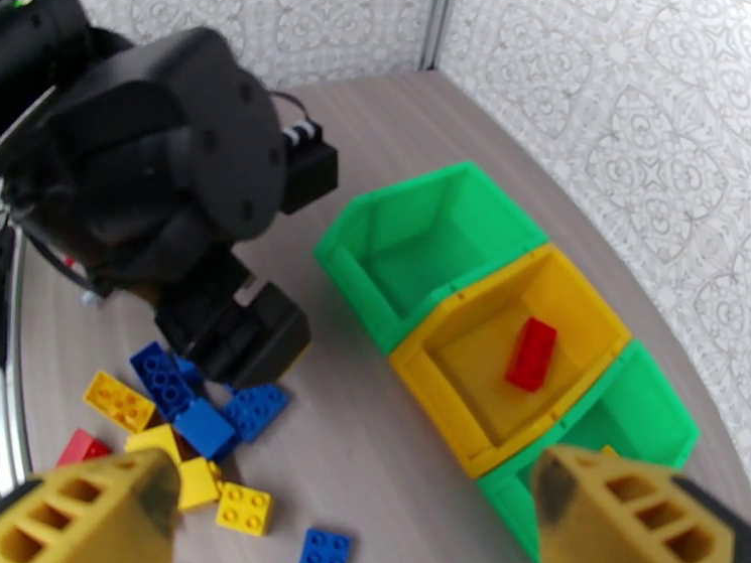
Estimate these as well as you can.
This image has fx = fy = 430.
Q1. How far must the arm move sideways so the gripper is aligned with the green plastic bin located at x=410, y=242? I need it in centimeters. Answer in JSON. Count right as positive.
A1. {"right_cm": 4.9}

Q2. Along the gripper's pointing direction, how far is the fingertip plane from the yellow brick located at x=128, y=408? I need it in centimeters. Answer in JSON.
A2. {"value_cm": 14.3}

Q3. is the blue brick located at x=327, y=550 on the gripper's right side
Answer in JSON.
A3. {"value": false}

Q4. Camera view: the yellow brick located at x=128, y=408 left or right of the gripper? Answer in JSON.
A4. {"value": "left"}

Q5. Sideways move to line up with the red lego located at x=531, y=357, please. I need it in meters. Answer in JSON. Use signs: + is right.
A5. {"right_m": 0.149}

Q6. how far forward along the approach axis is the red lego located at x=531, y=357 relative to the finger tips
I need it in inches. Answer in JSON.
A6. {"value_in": 8.6}

